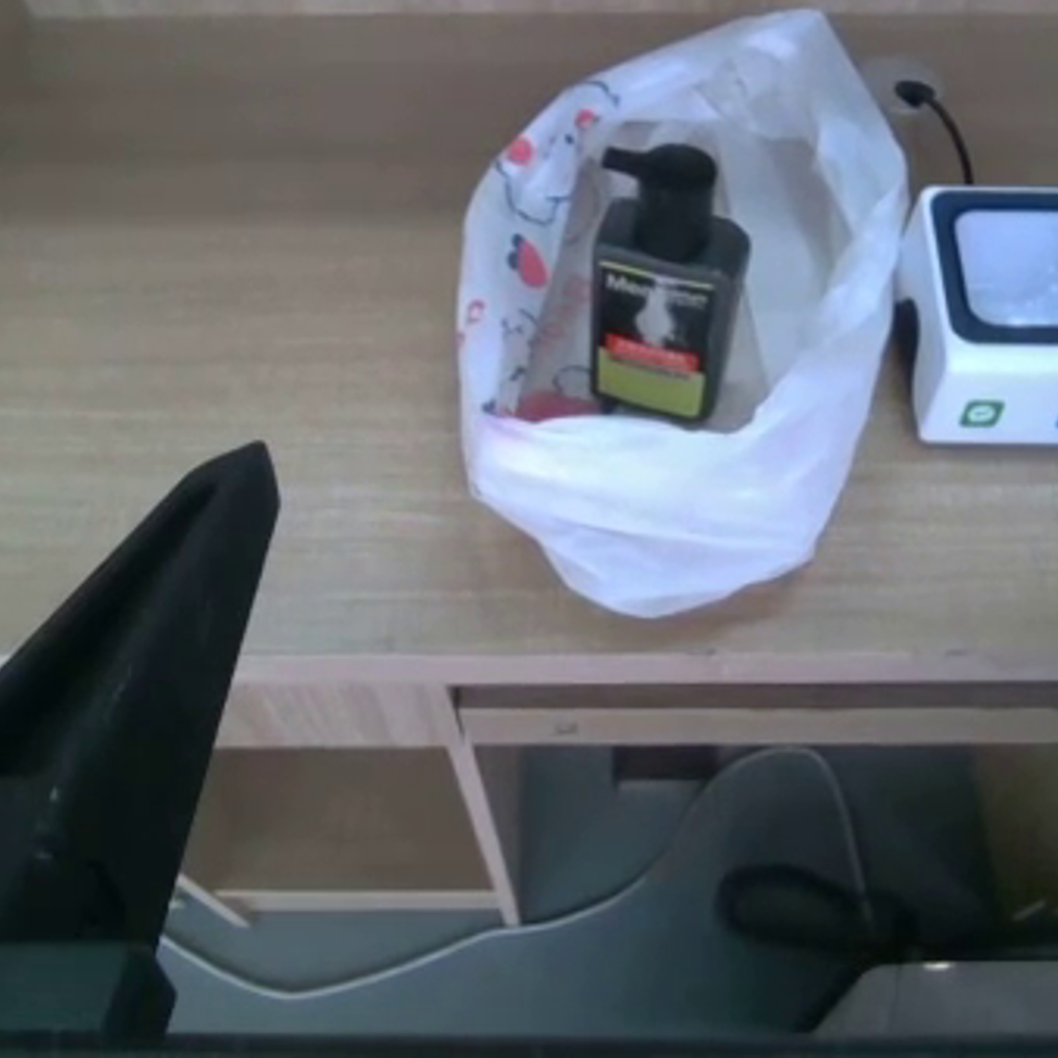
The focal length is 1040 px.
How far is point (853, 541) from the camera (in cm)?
45.0
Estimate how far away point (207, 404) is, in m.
0.489
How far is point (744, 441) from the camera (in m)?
0.367
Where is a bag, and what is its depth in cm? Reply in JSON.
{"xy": [666, 513], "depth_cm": 38.2}
